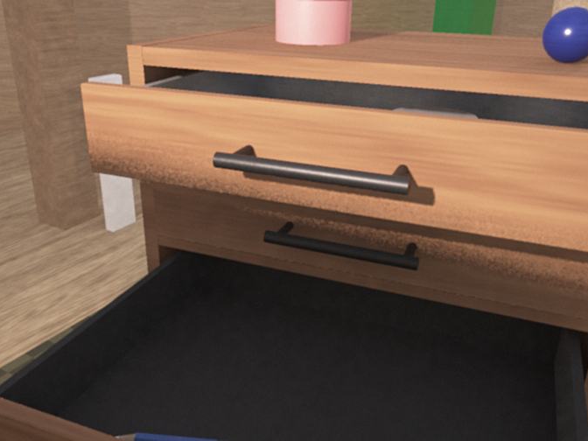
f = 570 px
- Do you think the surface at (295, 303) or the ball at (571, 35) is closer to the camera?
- the ball at (571, 35)
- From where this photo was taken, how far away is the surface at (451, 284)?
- 18.8in
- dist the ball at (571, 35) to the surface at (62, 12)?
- 81.7in
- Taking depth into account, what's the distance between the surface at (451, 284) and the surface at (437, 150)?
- 6.2in
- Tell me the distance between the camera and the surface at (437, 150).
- 14.1in
